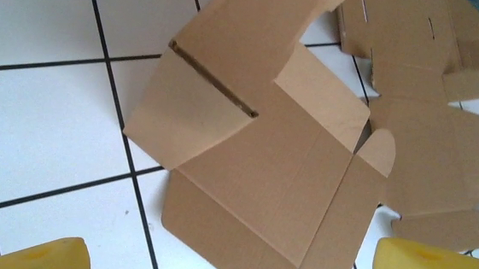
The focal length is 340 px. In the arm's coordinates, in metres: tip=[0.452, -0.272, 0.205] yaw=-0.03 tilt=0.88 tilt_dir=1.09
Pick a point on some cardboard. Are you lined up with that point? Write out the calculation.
Cardboard: pixel (236, 56)
Where the gripper would land if it went straight down: (112, 241)
Gap right in the picture ≈ 0.022 m
Gap up in the picture ≈ 0.085 m
Picture right, in the arm's axes = (cos(yaw), sin(yaw)) = (cos(-0.03), sin(-0.03)) = (1.000, -0.030)
Picture up, in the arm's axes = (-sin(yaw), cos(yaw)) = (0.030, 1.000)
Move = gap right × picture right + gap up × picture up = 0.022 × (1.000, -0.030) + 0.085 × (0.030, 1.000) = (0.025, 0.084) m
Target = tip + move = (0.452, -0.272) + (0.025, 0.084) = (0.477, -0.188) m
Distance to move = √(0.025² + 0.084²) = 0.088 m
Lined up (within 0.02 m)? 0.088 ≥ 0.02, so no
